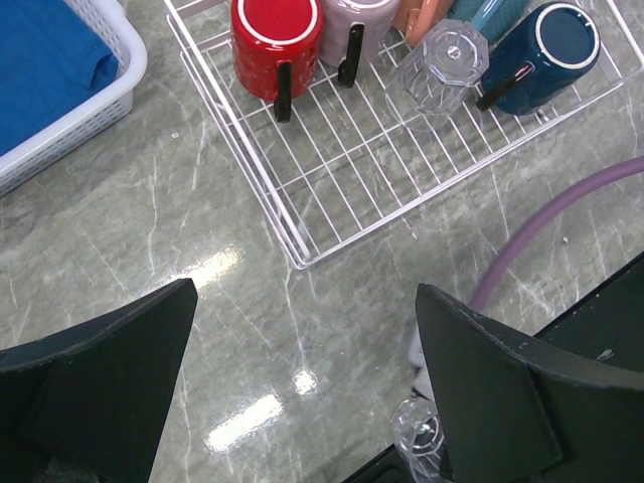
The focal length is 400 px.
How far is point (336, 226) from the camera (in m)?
0.464
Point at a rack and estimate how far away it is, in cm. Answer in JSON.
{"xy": [334, 173], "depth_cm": 47.2}
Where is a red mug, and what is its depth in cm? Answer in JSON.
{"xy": [276, 32], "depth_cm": 34.2}
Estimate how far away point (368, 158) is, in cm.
48.1
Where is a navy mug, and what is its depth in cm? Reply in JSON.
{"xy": [550, 49], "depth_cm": 38.3}
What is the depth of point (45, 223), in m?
0.418
